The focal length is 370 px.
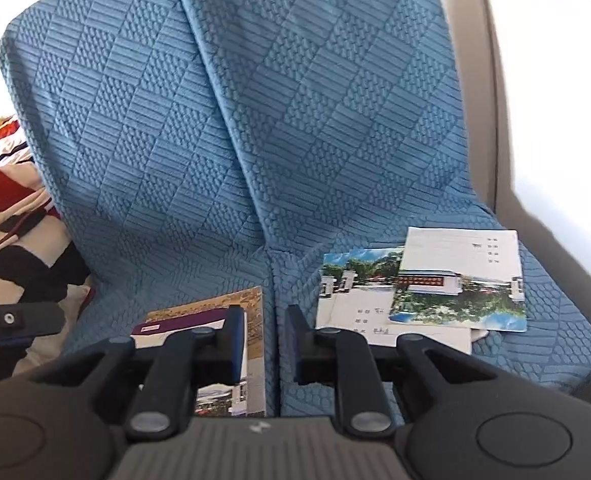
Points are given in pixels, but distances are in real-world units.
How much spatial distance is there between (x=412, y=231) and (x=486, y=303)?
0.18 m

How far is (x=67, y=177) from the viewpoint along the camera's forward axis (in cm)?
54.7

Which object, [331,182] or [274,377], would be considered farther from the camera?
[331,182]

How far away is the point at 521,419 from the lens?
0.170ft

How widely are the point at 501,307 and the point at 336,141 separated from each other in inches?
12.65

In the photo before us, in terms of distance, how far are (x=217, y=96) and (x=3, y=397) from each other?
0.49 meters

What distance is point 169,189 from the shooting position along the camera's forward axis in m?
0.57

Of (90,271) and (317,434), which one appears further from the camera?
(90,271)

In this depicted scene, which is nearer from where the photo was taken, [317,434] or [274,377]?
[317,434]

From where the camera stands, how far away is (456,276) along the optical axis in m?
0.45

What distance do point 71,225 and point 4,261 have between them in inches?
5.74

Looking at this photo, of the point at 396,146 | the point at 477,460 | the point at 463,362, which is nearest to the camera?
the point at 477,460

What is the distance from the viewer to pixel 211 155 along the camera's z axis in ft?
1.75

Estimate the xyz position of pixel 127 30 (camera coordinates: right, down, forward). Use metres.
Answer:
(-0.237, -0.303, 0.435)

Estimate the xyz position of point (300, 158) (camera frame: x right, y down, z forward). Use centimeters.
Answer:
(0.9, -11.8, 53.3)

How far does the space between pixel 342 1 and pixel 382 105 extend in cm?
15.9

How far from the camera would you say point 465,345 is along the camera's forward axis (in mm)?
369

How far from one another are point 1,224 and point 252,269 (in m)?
0.49

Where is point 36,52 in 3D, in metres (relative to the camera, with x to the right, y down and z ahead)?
(-0.413, -0.301, 0.436)

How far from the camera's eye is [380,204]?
1.930ft

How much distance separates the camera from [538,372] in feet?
1.03

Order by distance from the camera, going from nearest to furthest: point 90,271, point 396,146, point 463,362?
1. point 463,362
2. point 396,146
3. point 90,271

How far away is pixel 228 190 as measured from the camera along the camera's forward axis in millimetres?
563
